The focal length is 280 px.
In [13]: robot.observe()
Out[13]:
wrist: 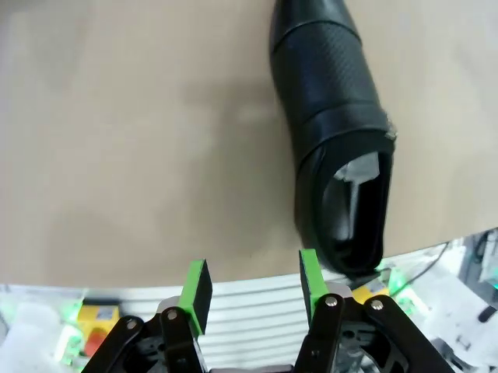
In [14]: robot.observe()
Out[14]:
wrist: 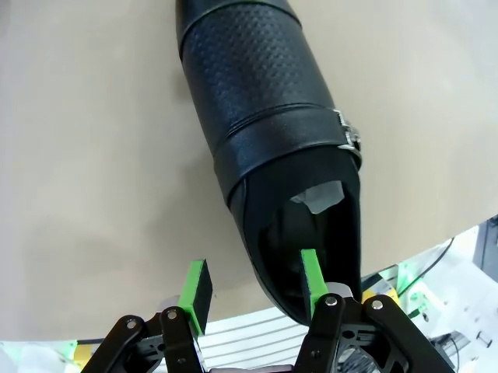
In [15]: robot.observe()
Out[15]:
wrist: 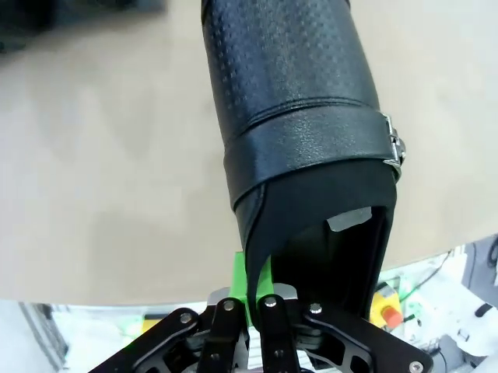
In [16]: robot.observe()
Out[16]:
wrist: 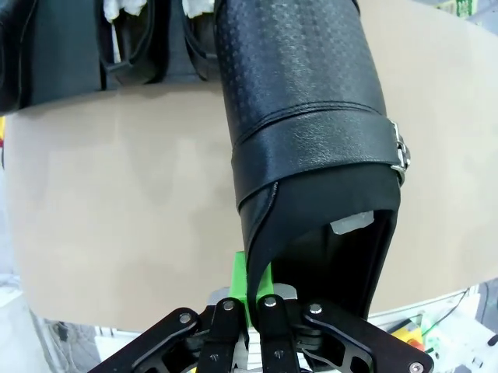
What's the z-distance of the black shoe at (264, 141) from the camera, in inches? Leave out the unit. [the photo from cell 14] 5.0
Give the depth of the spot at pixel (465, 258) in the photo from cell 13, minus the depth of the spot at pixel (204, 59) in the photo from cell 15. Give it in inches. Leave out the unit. 9.0
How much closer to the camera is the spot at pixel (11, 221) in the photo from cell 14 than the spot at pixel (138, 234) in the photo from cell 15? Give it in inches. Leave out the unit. 6.6
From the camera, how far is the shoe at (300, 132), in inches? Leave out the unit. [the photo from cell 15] 3.9
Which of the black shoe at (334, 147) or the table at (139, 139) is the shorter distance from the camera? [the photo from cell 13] black shoe
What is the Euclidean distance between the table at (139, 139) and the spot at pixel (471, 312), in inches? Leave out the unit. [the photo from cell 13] 22.9
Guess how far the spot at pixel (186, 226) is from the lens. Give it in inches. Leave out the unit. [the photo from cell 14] 8.7
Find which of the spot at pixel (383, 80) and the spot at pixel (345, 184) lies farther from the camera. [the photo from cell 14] spot at pixel (383, 80)
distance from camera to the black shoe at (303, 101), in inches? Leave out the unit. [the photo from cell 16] 3.9
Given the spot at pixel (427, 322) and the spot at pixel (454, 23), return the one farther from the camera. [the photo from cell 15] spot at pixel (427, 322)
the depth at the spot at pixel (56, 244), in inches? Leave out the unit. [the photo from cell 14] 8.0
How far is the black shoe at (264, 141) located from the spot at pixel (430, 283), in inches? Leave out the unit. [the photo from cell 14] 19.2
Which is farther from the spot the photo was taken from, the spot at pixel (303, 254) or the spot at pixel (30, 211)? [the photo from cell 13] spot at pixel (30, 211)
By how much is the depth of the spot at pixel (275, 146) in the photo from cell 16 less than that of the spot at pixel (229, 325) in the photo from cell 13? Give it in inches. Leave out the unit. 15.0
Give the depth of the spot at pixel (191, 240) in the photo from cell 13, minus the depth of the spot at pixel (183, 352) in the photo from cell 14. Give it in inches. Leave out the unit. 7.8
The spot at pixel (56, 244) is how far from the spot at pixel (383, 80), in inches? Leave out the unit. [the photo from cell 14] 12.7
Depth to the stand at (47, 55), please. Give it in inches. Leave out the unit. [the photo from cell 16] 11.8
